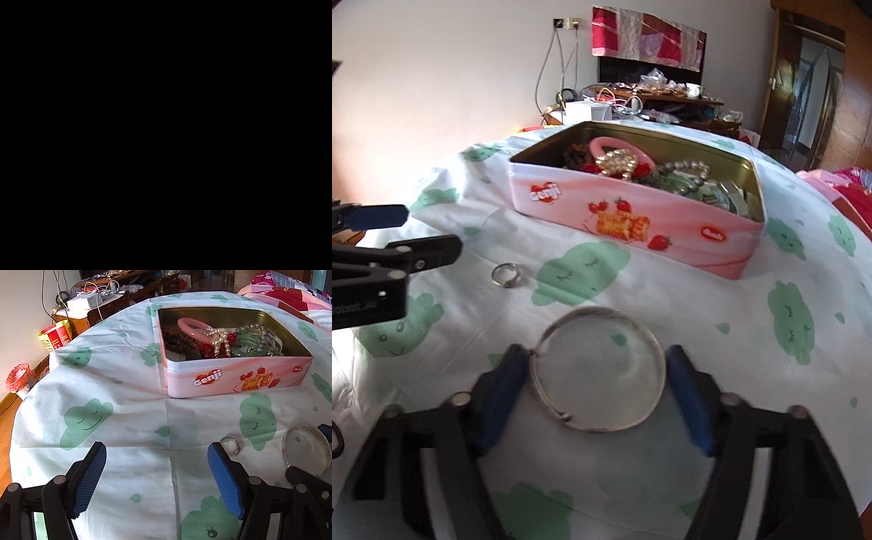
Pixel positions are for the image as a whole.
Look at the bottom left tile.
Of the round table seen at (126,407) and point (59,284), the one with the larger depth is point (59,284).
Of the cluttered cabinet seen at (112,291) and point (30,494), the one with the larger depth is the cluttered cabinet seen at (112,291).
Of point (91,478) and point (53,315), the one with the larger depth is point (53,315).
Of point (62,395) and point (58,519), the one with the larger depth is point (62,395).
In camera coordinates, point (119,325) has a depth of 288 mm.
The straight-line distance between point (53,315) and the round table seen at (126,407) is 1413 mm.
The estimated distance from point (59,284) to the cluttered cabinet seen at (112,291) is 470 mm.
